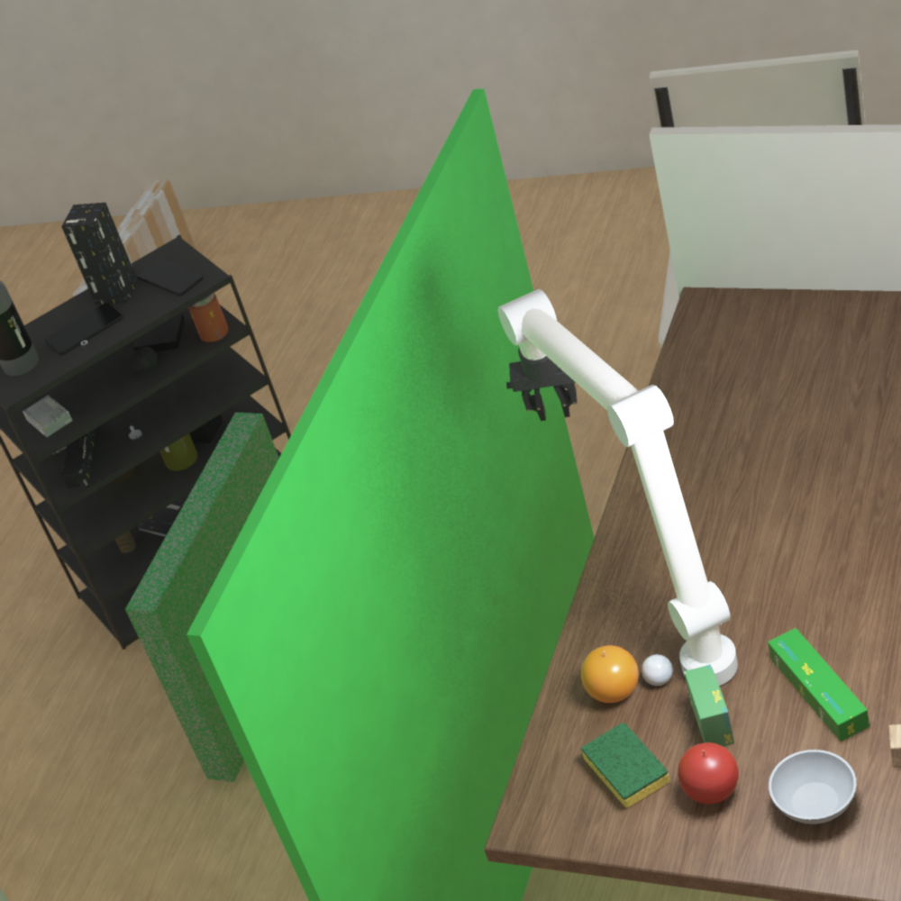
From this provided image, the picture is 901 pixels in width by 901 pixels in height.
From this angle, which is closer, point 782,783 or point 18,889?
point 782,783

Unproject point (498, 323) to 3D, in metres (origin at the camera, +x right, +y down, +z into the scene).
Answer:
(0.082, -0.217, 3.349)

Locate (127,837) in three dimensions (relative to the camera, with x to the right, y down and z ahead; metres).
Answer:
(-0.649, 0.778, 3.934)

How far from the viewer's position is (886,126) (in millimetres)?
3040

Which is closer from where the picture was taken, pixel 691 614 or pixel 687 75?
pixel 691 614

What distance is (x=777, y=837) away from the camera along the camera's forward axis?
249.2cm

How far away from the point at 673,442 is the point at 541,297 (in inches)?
18.13

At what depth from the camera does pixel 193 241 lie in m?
5.453

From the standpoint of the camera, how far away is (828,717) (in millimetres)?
2582

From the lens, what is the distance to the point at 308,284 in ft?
17.116

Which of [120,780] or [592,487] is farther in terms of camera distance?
[592,487]

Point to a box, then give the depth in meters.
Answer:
[818,685], 2.613 meters

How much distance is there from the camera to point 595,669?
8.788 ft

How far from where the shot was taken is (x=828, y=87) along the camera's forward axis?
3953 mm

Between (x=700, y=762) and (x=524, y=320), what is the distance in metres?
0.653

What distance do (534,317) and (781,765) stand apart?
0.691 m

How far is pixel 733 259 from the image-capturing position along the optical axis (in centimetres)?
329.3

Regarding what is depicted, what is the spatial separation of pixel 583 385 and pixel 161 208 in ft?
9.586

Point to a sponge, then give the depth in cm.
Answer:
[625,764], 260.1 cm
